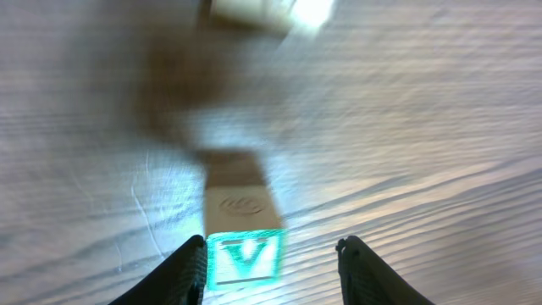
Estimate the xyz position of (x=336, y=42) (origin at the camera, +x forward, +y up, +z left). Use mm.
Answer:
(105, 43, -25)

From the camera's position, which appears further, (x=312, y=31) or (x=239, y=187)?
(x=239, y=187)

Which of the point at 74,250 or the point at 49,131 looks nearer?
the point at 49,131

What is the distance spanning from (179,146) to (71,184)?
0.146ft

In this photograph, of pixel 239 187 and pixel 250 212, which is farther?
pixel 239 187

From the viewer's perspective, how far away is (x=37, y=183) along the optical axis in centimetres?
10.4

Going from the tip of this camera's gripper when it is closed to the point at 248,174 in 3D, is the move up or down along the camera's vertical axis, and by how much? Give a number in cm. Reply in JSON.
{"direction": "up", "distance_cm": 2.4}

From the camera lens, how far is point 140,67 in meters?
0.094

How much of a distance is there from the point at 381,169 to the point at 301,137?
48 millimetres

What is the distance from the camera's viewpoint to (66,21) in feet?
0.277

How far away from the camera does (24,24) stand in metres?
0.083

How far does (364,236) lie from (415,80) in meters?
0.089

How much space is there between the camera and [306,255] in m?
0.153

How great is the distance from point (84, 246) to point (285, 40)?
0.401ft

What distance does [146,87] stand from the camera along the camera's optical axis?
0.321 feet

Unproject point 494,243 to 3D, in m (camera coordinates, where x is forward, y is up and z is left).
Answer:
(0.189, -0.063, -0.154)

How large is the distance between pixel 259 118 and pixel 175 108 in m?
0.032

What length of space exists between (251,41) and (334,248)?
0.119 meters

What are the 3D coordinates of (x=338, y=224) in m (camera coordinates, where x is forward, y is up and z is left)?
(0.148, -0.038, -0.036)

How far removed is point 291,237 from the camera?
5.69 inches

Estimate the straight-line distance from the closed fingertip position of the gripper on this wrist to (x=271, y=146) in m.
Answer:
0.044

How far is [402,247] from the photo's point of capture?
169mm

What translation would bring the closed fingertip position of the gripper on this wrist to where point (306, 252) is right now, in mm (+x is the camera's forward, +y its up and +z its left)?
(57, -21, -20)

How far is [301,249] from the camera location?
0.493 feet

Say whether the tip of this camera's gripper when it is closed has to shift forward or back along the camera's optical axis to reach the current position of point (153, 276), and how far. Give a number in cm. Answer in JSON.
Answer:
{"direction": "back", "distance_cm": 3.0}
